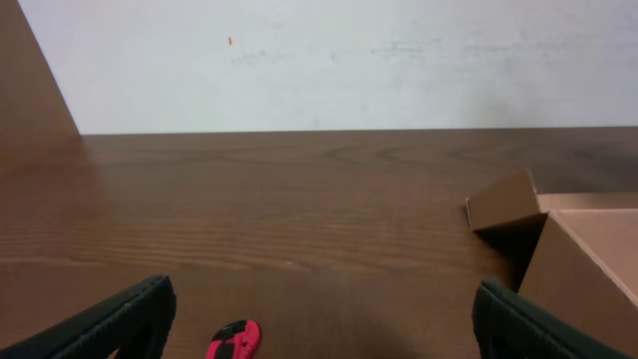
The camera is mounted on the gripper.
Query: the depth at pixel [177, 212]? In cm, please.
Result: 41.5 cm.
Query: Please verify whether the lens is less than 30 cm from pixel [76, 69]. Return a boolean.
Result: False
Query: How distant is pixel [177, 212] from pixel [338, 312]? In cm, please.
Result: 25.2 cm.
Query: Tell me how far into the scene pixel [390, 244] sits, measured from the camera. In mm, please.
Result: 348 mm.
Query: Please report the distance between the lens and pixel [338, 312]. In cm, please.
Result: 28.0 cm.
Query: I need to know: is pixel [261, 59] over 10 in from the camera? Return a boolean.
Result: True
